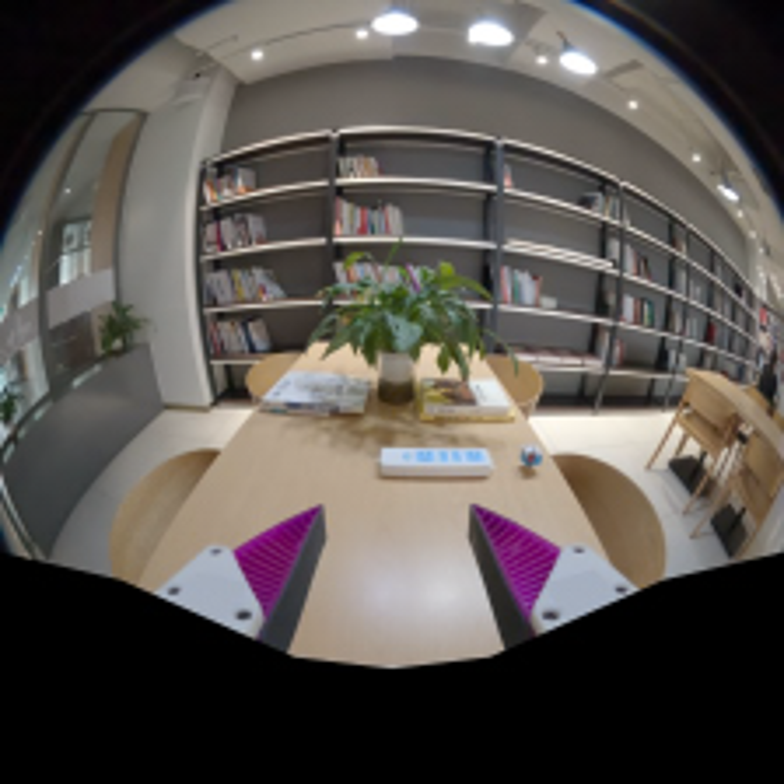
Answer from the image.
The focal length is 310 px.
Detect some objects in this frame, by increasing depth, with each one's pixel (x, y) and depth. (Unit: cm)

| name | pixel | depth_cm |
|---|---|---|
| white power strip | [393, 460] | 51.3 |
| book | [477, 397] | 70.8 |
| book | [320, 393] | 73.3 |
| wooden chair | [264, 372] | 104.4 |
| wooden chair | [519, 383] | 109.3 |
| black metal bookshelf | [302, 222] | 194.4 |

